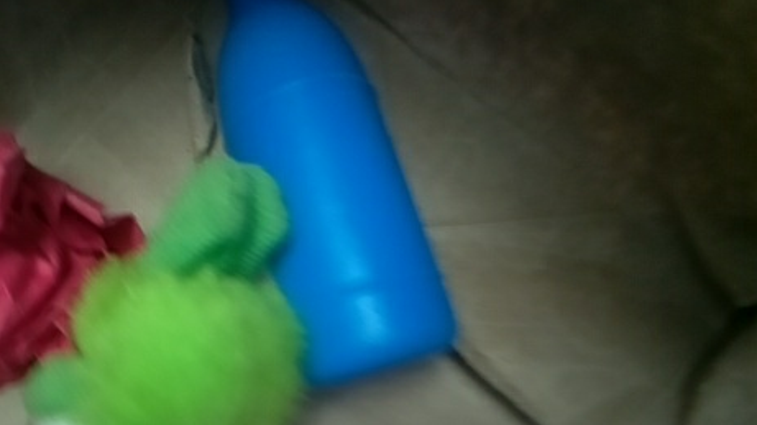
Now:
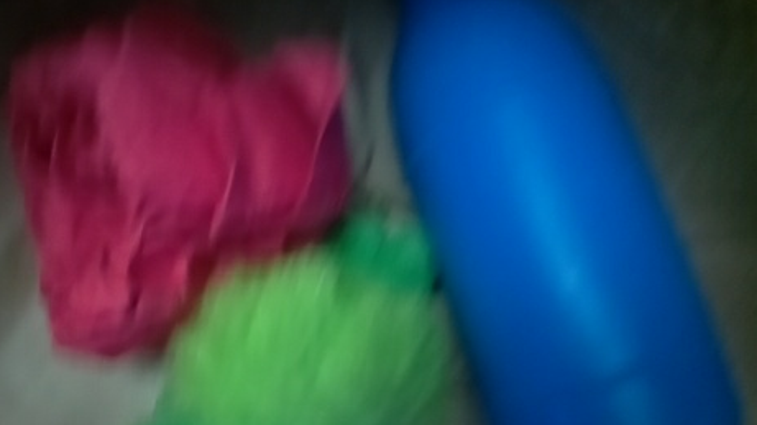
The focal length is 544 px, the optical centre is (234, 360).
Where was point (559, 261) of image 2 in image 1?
[313, 217]
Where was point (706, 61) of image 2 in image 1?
[480, 79]
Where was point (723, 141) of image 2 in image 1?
[490, 144]
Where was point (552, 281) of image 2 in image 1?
[307, 231]
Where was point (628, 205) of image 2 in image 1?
[368, 179]
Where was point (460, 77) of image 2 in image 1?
[258, 81]
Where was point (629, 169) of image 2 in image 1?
[374, 154]
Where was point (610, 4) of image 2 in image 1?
[405, 32]
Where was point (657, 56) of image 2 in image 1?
[441, 75]
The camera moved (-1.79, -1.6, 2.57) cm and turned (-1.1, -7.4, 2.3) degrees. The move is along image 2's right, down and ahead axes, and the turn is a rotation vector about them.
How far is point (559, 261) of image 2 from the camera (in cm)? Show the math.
Same point in image 1: (313, 217)
Lens distortion: too large to triangulate
Estimated depth ≈ 7.2 cm
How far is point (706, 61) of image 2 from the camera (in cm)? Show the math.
Same point in image 1: (480, 79)
Lens distortion: too large to triangulate
Estimated depth ≈ 9.2 cm
